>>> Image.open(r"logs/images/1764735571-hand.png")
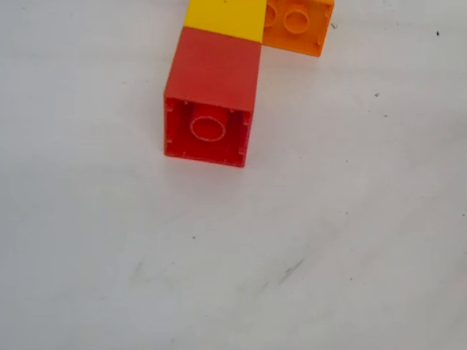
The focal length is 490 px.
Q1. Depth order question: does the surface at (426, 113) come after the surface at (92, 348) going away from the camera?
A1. yes

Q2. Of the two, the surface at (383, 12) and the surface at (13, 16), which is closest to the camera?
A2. the surface at (13, 16)

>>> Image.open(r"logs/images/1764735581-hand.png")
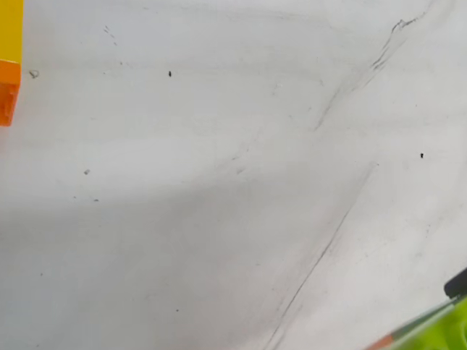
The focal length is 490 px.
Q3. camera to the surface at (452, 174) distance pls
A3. 382 mm

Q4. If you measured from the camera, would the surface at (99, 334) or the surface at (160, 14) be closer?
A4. the surface at (99, 334)

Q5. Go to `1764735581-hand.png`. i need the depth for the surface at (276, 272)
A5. 270 mm

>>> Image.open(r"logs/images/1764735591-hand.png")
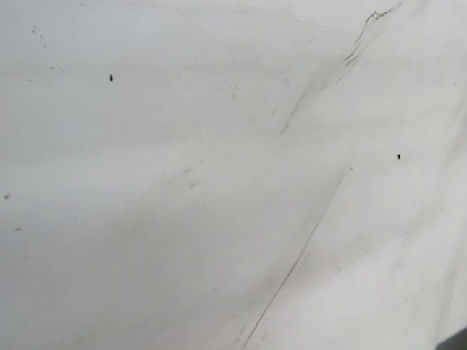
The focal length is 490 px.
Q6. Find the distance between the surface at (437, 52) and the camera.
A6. 457 mm

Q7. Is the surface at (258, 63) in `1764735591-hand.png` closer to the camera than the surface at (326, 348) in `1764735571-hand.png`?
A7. no

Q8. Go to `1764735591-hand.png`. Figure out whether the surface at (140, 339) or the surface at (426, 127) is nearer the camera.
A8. the surface at (140, 339)

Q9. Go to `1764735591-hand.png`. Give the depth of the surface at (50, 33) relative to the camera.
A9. 270 mm

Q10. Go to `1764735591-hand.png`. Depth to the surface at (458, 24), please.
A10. 509 mm

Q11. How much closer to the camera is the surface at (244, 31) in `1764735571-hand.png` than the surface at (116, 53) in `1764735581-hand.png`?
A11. 83 mm

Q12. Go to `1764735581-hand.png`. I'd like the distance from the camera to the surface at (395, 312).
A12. 291 mm

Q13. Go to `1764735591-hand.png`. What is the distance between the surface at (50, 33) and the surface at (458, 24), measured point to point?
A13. 427 mm

